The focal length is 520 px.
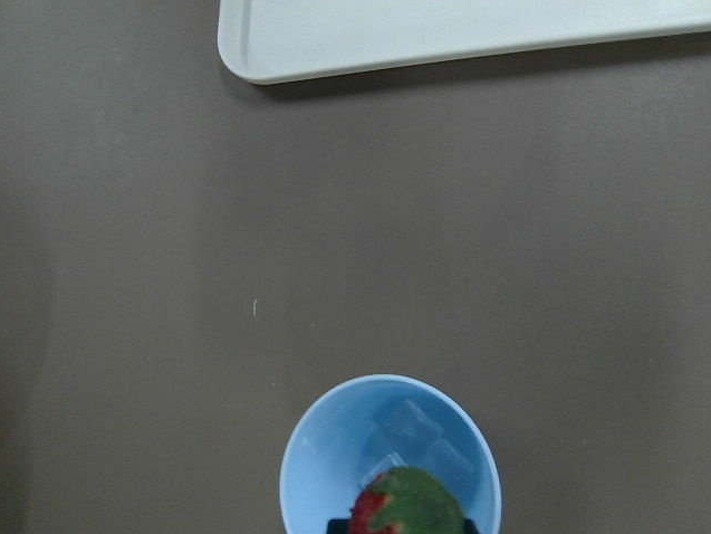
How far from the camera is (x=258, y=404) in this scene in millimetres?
282

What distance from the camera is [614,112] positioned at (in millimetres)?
260

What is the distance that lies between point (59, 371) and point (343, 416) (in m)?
0.207

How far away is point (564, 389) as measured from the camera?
243 mm

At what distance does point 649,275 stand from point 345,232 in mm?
152

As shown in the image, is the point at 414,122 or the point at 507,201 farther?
the point at 414,122

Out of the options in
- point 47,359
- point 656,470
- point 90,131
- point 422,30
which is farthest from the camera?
point 90,131

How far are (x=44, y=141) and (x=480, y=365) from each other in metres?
0.327

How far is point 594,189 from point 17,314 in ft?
1.170

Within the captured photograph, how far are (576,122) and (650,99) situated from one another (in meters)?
0.036

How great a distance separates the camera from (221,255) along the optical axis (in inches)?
12.01

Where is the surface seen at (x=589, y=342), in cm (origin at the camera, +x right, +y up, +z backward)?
(11.1, -3.6, -24.4)

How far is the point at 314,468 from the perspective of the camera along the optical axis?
0.669ft

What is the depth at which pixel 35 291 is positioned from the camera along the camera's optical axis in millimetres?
337

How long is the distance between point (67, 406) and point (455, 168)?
270mm

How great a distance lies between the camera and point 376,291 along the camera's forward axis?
27.6 centimetres

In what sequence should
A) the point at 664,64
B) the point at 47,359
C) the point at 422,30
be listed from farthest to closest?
the point at 47,359, the point at 422,30, the point at 664,64

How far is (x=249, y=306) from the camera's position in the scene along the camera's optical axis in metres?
0.294

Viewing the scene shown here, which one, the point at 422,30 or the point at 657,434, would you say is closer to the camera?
the point at 657,434

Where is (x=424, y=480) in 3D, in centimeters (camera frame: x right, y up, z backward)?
(1.9, -5.9, -14.3)

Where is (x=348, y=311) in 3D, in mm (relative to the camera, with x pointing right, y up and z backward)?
(-4, -24, -278)

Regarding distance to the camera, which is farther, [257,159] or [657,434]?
[257,159]

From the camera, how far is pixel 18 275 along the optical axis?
1.127 feet
